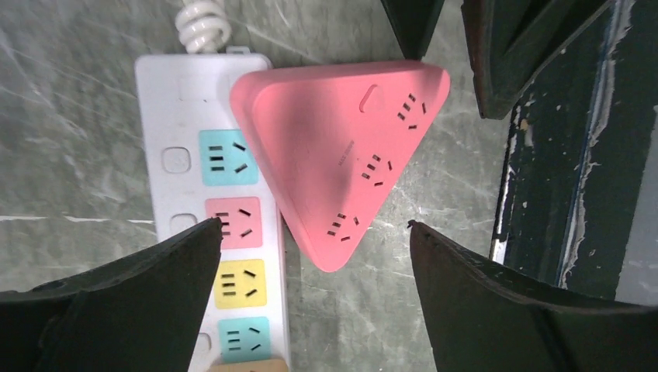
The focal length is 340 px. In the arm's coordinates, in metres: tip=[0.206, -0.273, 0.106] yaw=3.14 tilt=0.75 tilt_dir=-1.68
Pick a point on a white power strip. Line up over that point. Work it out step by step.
White power strip: at (209, 184)
Spot straight below the gripper: (310, 207)
Gap right in the image ≈ -0.062 m
Gap up in the image ≈ 0.011 m
Image right, in the arm's axes = (cos(yaw), sin(yaw)) = (cos(3.14), sin(3.14)) = (-1.000, 0.002)
Image up, in the arm's axes = (-sin(yaw), cos(yaw)) = (-0.002, -1.000)
Move = gap right · image right + gap up · image up = -0.062 · (-1.000, 0.002) + 0.011 · (-0.002, -1.000) = (0.062, -0.011) m
Goal = tip + move = (0.206, -0.273) + (0.062, -0.011) = (0.268, -0.284) m
Distance to move = √(0.062² + (-0.011)²) = 0.063 m
Already lined up (within 0.02 m)? 0.063 ≥ 0.02, so no
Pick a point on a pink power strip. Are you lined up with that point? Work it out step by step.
Pink power strip: at (334, 120)
Spot straight below the gripper: (310, 207)
Gap right in the image ≈ 0.012 m
Gap up in the image ≈ 0.049 m
Image right, in the arm's axes = (cos(yaw), sin(yaw)) = (cos(3.14), sin(3.14)) = (-1.000, 0.002)
Image up, in the arm's axes = (-sin(yaw), cos(yaw)) = (-0.002, -1.000)
Move = gap right · image right + gap up · image up = 0.012 · (-1.000, 0.002) + 0.049 · (-0.002, -1.000) = (-0.012, -0.049) m
Goal = tip + move = (0.206, -0.273) + (-0.012, -0.049) = (0.194, -0.322) m
Distance to move = √((-0.012)² + (-0.049)²) = 0.050 m
Lined up (within 0.02 m)? 0.050 ≥ 0.02, so no
